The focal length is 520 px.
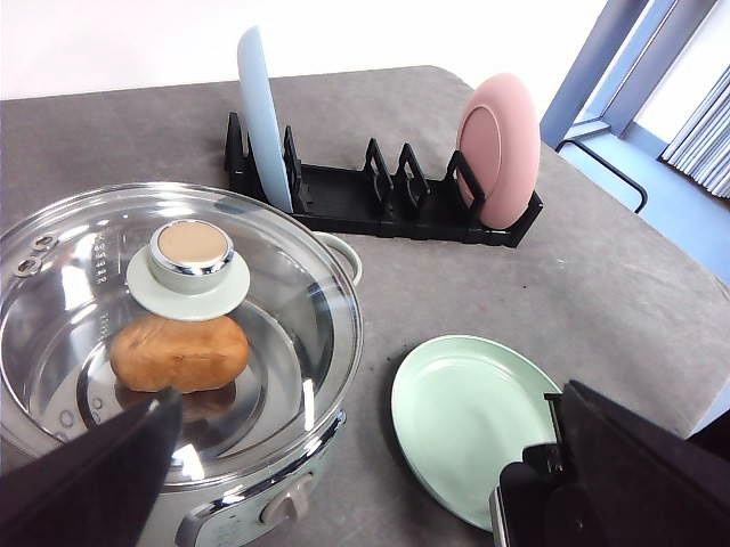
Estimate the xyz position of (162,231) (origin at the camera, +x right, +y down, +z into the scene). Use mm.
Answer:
(-126, -24, 302)

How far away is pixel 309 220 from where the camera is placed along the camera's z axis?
0.624 meters

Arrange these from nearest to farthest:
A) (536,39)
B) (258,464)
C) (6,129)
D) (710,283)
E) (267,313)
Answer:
(258,464)
(267,313)
(6,129)
(710,283)
(536,39)

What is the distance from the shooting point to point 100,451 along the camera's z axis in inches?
3.17

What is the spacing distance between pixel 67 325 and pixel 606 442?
37.8 cm

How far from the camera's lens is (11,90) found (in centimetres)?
63.4

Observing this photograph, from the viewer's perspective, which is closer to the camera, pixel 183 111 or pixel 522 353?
pixel 522 353

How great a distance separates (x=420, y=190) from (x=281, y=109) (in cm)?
29.7

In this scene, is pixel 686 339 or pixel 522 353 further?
pixel 686 339

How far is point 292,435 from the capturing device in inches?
12.33

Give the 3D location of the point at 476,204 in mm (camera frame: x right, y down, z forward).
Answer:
(126, -89, 676)

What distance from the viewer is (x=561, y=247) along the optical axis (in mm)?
788

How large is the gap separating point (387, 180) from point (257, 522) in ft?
1.429

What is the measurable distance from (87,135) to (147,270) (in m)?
0.429

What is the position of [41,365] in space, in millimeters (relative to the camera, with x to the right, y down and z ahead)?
(-226, 62, 348)

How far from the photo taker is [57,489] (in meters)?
0.071

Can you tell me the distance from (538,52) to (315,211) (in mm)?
1012

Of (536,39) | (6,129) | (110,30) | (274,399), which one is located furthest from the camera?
(536,39)

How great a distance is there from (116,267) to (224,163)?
32.4cm

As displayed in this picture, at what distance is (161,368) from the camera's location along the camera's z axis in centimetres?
36.2

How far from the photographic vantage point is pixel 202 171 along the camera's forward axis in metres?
0.654

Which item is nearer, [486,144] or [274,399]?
[274,399]

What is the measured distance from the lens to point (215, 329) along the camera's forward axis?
37.7cm
